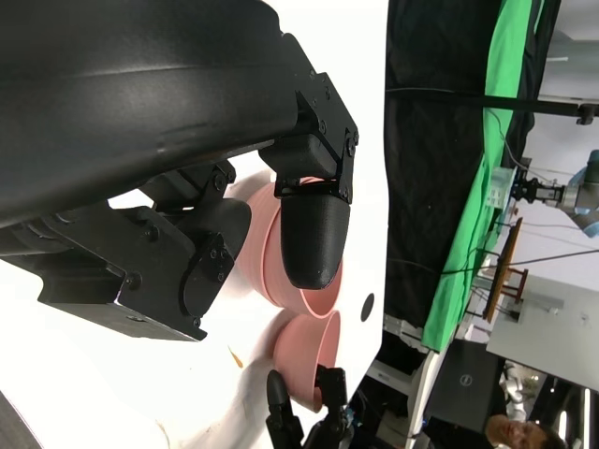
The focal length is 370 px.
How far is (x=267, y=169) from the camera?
0.353 meters

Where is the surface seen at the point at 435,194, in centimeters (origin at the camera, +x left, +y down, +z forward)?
(-32.8, -7.6, 92.9)

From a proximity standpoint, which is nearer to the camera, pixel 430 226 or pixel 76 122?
pixel 76 122

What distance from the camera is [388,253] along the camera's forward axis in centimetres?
110.0

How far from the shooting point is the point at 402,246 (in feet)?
3.486

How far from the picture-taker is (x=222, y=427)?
1.307ft

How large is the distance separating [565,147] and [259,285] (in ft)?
6.574

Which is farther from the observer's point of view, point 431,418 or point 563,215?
point 563,215

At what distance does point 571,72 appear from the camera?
163.0 centimetres

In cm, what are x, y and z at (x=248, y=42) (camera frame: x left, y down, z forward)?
(1.2, -3.8, 7.7)

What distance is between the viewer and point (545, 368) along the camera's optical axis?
131.2cm

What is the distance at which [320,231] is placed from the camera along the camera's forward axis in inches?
5.15

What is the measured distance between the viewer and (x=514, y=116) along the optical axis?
3.423 ft

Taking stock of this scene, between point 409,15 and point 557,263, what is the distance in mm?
1797

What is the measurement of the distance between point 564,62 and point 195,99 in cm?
206.7

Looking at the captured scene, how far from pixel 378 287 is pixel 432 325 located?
1.633 feet

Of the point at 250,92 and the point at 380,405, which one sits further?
the point at 380,405

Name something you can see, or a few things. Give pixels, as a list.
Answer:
- person (511, 432)
